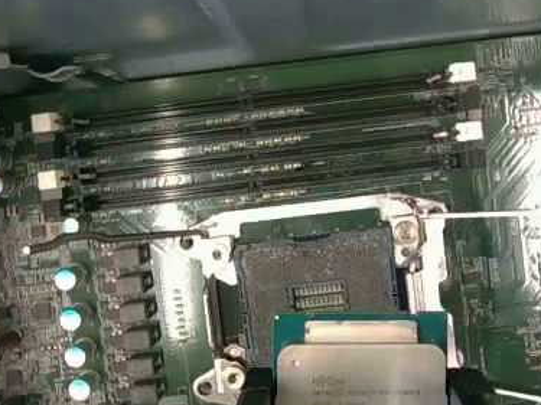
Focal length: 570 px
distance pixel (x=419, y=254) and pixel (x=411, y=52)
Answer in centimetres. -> 7.5 centimeters
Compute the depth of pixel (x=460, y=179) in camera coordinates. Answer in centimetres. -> 21.1 centimeters
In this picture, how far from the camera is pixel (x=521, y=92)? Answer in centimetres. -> 20.6 centimeters
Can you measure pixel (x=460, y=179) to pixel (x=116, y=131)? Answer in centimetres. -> 13.2 centimeters
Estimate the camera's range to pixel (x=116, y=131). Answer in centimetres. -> 22.2 centimeters
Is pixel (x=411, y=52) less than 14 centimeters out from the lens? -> no
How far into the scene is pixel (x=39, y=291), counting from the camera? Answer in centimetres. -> 23.0 centimeters
